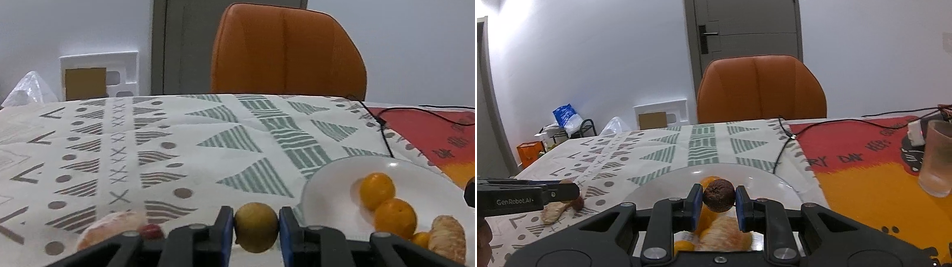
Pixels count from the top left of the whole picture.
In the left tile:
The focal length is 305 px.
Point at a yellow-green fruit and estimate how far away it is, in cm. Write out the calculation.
Position in the image: (255, 227)
Edge pixels: (256, 202), (256, 253)
Apparent size = 253 - 202 = 51 px
Physical size: about 2.3 cm
Depth = focal length * physical size / apparent size = 305 * 2.3 / 51 = 13.8 cm
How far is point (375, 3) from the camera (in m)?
1.17
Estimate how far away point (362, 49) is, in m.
1.29
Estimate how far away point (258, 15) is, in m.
0.77
